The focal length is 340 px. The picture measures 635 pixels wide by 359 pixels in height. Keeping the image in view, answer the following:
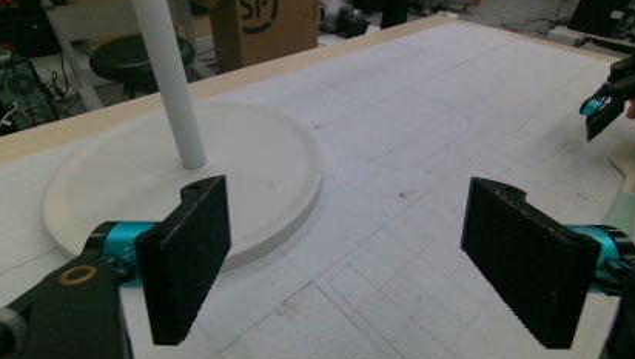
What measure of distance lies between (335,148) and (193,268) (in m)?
0.240

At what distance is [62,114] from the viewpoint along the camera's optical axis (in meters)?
1.416

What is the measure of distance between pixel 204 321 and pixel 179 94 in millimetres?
146

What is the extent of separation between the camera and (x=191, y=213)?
0.080m

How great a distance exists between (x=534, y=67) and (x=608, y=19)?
94.05 inches

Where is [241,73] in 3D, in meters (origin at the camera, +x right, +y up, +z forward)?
(-0.100, 0.139, 0.437)

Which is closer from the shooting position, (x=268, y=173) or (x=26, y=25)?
(x=268, y=173)

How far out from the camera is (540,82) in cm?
44.5

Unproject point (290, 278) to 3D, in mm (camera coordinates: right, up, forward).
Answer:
(-16, -60, 203)

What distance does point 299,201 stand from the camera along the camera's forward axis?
0.790 feet

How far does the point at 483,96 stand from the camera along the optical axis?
0.407 m

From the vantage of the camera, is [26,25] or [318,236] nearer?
[318,236]

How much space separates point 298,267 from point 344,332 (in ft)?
0.158

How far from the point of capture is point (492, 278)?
91 mm

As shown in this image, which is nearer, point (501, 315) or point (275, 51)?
point (501, 315)

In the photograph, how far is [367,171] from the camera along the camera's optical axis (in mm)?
286

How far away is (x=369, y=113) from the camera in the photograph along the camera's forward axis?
364mm

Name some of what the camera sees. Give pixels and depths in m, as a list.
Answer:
- lamp pole (168,74): 0.216 m
